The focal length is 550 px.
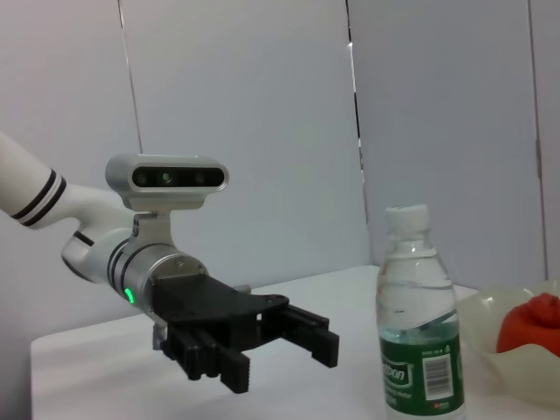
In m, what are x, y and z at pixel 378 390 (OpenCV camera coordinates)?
(0.091, 0.167, 0.509)

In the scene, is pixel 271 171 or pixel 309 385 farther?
pixel 271 171

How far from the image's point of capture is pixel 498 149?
71.8 centimetres

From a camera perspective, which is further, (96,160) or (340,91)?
(340,91)

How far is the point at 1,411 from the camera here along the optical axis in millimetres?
797

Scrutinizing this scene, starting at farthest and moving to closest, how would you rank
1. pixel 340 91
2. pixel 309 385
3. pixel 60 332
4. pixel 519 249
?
pixel 340 91, pixel 60 332, pixel 519 249, pixel 309 385

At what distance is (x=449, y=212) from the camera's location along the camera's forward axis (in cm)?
82.3

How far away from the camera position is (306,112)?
0.965 metres

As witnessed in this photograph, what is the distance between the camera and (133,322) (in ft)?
2.766

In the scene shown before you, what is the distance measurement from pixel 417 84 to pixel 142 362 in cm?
56.1

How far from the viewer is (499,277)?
75.3 cm

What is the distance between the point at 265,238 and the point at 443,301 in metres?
0.582

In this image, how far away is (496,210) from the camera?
0.738m

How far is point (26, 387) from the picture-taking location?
2.671 ft

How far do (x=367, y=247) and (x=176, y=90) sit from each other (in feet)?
1.492

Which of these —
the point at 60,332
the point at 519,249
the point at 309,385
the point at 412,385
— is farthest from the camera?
the point at 60,332

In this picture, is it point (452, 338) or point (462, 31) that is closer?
point (452, 338)

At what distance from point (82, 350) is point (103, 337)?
0.160 ft

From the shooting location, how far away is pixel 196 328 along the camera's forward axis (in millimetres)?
367

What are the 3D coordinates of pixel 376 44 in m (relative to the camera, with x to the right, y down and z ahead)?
(0.161, -0.277, 0.920)

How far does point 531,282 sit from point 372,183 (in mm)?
359

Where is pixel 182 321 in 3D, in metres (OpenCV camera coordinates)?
(-0.065, 0.074, 0.365)

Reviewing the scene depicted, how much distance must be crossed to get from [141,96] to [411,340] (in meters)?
0.614
